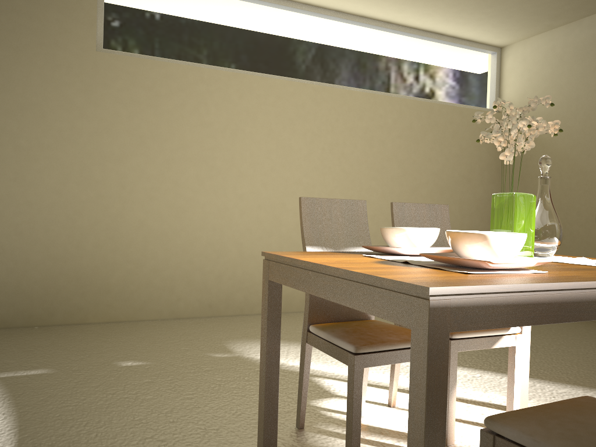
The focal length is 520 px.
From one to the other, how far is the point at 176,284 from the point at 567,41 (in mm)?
4591

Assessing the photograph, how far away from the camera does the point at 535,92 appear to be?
5659 mm

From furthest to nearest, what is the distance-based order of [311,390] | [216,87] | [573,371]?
[216,87], [573,371], [311,390]

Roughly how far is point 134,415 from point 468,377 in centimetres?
191

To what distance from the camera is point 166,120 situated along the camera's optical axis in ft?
14.4

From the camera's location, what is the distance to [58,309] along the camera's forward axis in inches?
161

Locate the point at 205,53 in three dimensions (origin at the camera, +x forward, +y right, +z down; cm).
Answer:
(464, -83, -153)

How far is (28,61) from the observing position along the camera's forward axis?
395 centimetres

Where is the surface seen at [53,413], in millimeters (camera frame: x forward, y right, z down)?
(2343, -1108, 863)

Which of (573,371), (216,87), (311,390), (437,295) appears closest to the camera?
(437,295)

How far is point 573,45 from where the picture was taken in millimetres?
5248

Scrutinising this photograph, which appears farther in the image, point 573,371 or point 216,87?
point 216,87

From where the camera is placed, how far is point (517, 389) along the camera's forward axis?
2.29 meters

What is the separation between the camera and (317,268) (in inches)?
61.8

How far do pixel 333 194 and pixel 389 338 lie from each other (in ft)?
10.6

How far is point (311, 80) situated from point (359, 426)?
12.7 ft

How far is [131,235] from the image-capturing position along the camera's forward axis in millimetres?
4307

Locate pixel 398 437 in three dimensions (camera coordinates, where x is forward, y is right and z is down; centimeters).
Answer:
(220, 43, 91)

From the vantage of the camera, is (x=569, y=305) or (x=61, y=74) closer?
(x=569, y=305)

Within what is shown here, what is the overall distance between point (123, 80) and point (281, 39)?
5.17 ft

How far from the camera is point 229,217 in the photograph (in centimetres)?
466

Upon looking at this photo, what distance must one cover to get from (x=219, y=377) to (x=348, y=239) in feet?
3.94

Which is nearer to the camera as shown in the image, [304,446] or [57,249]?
[304,446]
